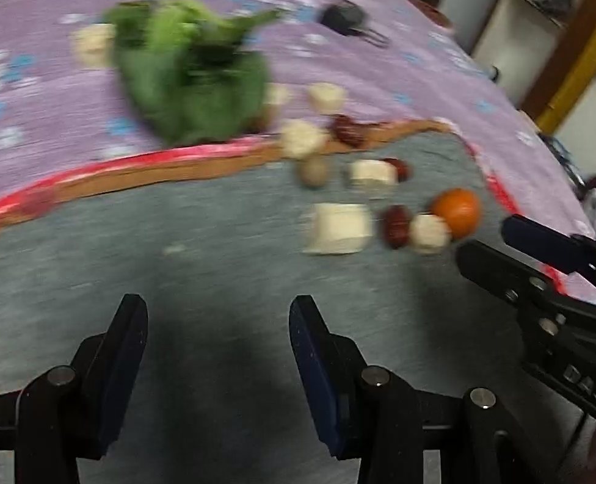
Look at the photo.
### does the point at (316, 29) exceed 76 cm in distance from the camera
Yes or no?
No.

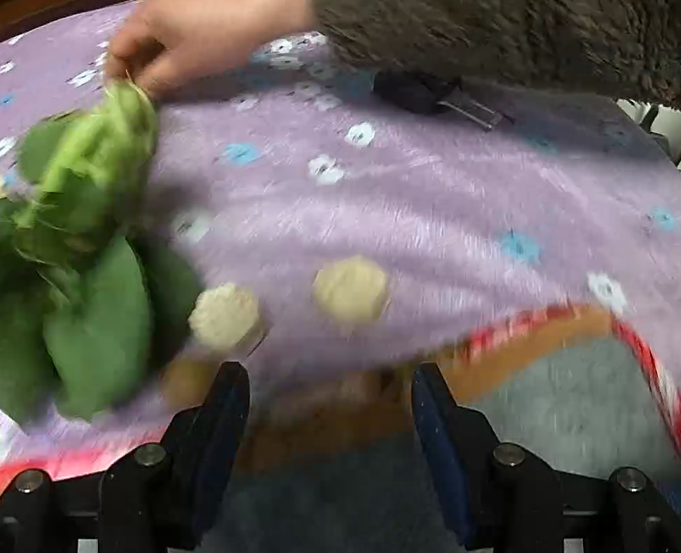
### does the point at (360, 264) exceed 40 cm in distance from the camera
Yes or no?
No.

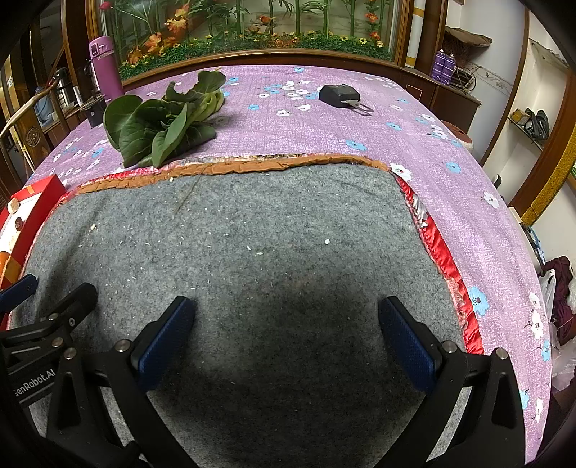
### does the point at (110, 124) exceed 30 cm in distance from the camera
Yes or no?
No.

